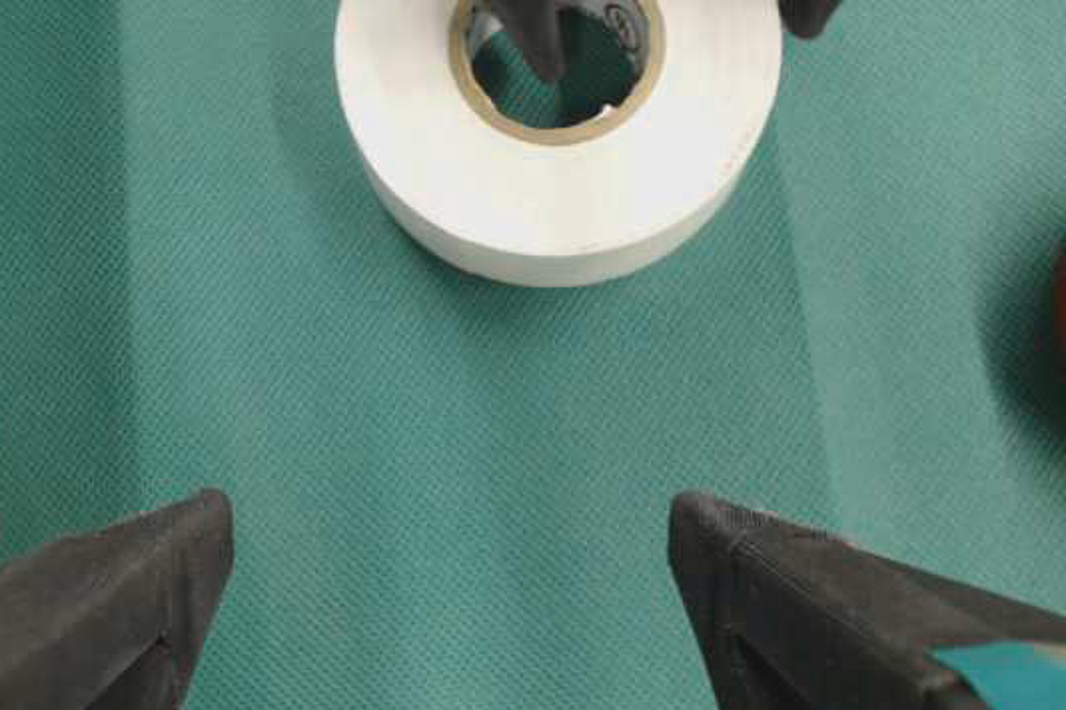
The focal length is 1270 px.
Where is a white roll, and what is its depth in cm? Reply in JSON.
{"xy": [518, 204], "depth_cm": 21.1}
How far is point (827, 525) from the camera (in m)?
0.22
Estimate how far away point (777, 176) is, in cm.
22.8
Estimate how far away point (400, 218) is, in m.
0.22
